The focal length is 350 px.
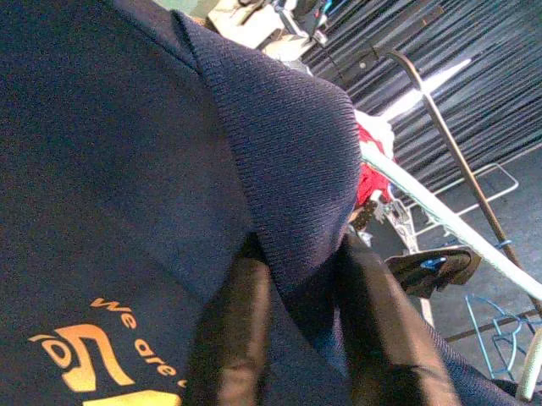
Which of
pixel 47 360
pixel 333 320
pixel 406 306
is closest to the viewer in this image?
pixel 406 306

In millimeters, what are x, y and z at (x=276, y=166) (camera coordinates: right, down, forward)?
(1, -8, 79)

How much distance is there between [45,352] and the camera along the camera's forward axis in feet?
0.60

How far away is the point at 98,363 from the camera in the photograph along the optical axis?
0.622 ft

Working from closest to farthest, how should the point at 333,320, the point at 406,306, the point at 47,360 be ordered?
the point at 406,306 → the point at 333,320 → the point at 47,360

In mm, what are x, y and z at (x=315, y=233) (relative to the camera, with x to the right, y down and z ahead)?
(10, 8, 81)

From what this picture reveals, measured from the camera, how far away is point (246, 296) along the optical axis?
0.230 feet

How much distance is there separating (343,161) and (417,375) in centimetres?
5.0

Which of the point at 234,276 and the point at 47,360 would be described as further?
the point at 47,360

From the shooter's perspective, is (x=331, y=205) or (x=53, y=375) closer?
(x=331, y=205)

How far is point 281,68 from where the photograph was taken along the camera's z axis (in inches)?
3.23

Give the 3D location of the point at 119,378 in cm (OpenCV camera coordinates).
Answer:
(-8.7, 10.0, 19.3)

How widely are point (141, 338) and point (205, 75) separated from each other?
0.16m

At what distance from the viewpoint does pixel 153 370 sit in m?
0.19

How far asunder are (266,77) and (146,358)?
17.5cm

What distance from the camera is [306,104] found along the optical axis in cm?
8.1

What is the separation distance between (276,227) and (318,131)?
2.5 centimetres

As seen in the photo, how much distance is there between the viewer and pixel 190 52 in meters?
0.09

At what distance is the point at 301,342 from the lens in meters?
0.10

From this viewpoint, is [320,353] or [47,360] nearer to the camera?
[320,353]

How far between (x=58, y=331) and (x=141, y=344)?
0.04m

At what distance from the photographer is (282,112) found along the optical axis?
7.9cm

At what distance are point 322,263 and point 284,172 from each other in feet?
0.08
